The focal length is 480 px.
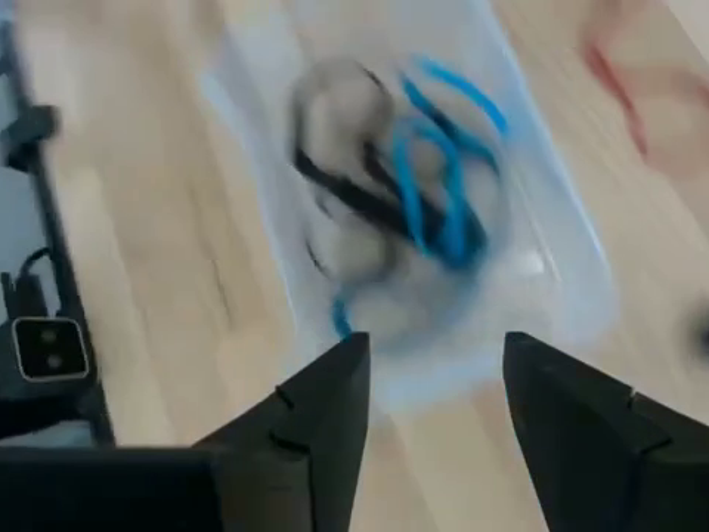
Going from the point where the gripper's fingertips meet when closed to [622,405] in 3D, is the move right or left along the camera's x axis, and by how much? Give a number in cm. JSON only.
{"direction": "right", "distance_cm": 2.1}

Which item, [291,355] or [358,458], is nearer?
[358,458]

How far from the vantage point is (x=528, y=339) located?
0.322 ft

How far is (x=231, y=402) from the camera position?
30.1cm

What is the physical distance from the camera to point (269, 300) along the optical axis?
0.992 feet

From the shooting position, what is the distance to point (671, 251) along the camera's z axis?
22.7 cm

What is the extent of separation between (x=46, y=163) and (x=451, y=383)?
354mm

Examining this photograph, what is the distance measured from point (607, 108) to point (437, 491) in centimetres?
22.4

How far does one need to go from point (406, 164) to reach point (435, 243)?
0.179ft

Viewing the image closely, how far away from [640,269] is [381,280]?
0.136 m

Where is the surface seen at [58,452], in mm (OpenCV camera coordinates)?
(-22, 14, 37)

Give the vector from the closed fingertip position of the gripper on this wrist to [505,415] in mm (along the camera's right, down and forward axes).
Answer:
(60, 59, 135)

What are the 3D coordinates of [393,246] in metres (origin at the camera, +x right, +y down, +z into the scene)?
(0.023, -0.011, 0.278)

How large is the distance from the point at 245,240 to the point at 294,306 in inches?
2.24

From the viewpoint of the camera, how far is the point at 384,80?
0.297 meters

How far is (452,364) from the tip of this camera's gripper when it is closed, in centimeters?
15.6

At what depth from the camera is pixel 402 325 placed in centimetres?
26.9

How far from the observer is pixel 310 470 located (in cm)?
5.9

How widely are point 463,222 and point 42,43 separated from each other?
39.0cm

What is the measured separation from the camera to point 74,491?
0.037m

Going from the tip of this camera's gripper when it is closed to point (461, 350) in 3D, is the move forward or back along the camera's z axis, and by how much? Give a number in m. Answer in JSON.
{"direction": "forward", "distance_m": 0.148}

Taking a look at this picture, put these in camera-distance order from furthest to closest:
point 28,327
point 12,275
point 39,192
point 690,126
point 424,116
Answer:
point 39,192, point 12,275, point 28,327, point 424,116, point 690,126

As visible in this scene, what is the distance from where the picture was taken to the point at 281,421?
0.065 m

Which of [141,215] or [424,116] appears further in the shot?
[141,215]

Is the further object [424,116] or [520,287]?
[424,116]

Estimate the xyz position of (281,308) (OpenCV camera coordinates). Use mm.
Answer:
(-44, 26, 298)

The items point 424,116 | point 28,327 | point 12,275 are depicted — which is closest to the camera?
point 424,116
